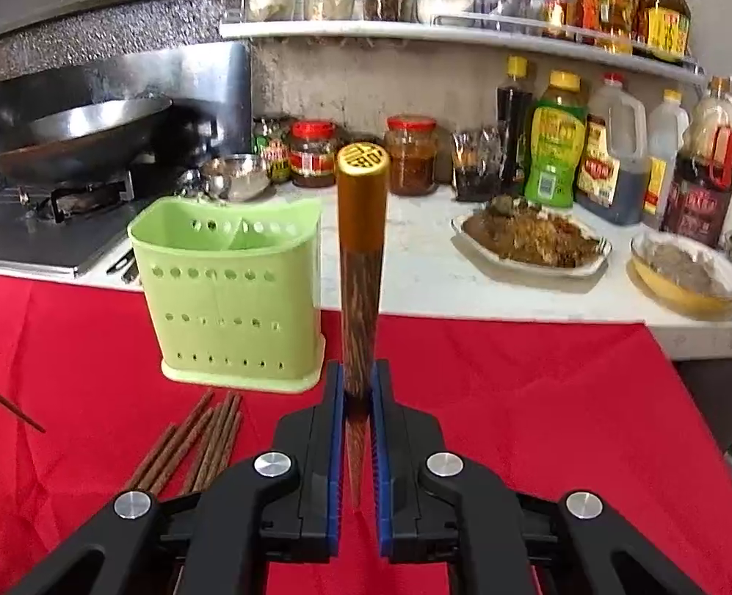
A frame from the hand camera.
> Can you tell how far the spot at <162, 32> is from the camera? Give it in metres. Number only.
0.695
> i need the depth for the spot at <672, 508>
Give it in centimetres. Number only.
25.3
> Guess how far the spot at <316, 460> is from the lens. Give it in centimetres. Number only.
7.8
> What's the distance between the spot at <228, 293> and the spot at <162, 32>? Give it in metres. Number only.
0.692
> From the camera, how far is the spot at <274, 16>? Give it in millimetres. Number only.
603
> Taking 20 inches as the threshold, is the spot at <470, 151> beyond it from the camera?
Yes.
